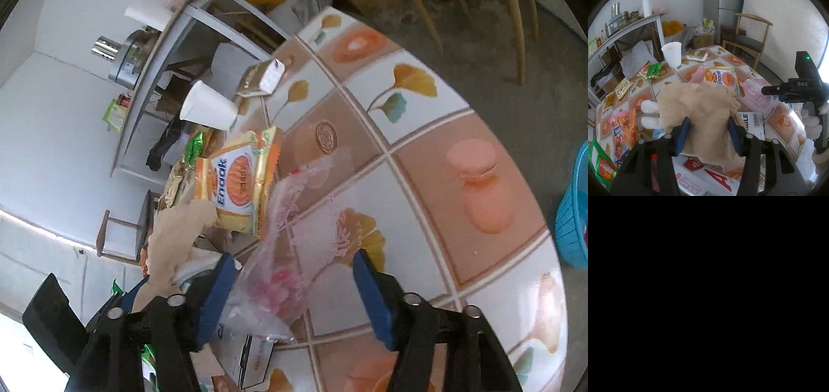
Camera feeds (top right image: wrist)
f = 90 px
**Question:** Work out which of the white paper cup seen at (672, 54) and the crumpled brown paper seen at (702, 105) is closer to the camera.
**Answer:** crumpled brown paper

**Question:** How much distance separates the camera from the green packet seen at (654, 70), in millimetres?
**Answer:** 270

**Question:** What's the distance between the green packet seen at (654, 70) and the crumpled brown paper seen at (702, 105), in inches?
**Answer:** 9.8

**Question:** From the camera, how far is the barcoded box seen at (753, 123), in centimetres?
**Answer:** 16.1

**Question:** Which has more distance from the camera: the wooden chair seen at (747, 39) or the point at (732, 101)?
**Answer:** wooden chair seen at (747, 39)

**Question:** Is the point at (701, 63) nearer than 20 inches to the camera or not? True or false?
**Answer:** true

